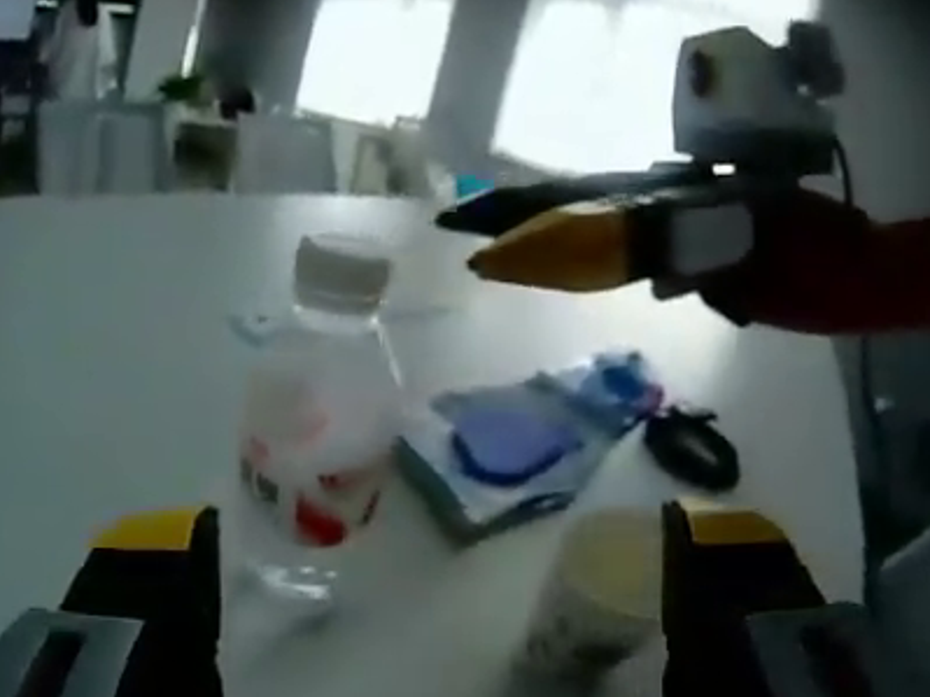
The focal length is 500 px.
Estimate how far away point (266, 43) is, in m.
4.405
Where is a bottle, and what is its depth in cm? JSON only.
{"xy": [322, 404], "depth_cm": 15.7}
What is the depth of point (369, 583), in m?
0.229
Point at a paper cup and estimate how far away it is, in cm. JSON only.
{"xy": [597, 614], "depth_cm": 15.2}
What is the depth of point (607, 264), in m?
0.155
